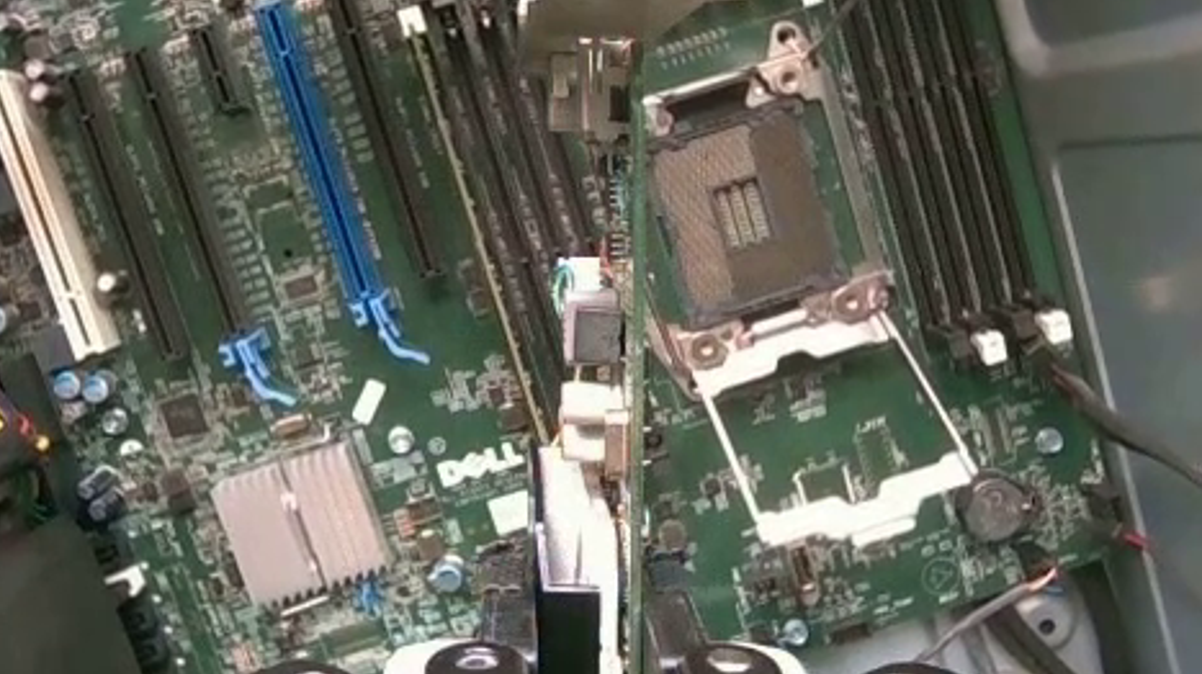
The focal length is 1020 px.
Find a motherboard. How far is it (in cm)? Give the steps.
Position in the image: (307, 250)
Opposite edges: (42, 368), (1010, 93)
Apparent size = sqrt((1010 - 42)**2 + (368 - 93)**2) = 1006 px
Physical size ~ 30.7 cm
Distance from the camera = focal length * physical size / apparent size = 1020 * 30.7 / 1006 = 31.1 cm
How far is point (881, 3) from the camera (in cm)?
30.4
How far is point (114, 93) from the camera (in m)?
0.301
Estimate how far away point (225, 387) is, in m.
0.311
